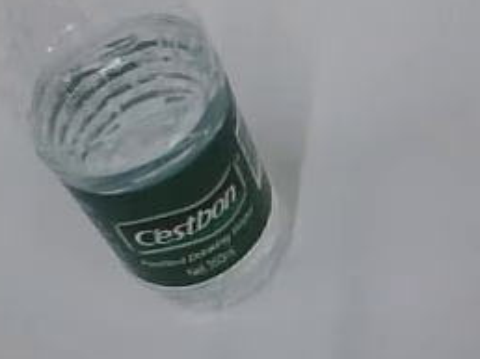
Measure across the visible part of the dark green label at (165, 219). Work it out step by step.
True span ≈ 5.3 cm
Opposite edges: (113, 248), (260, 168)
Apparent span = sqrt((260 - 113)^2 + (248 - 168)^2) = 167 px
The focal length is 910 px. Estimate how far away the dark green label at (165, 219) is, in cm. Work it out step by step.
Depth = focal length * true span / apparent span = 910 * 5.3 / 167 = 28.9 cm
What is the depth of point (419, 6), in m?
0.375
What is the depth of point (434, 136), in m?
0.337
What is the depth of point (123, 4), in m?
0.235
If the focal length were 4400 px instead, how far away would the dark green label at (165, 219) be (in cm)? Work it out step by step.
Depth = focal length * true span / apparent span = 4400 * 5.3 / 167 = 139.6 cm
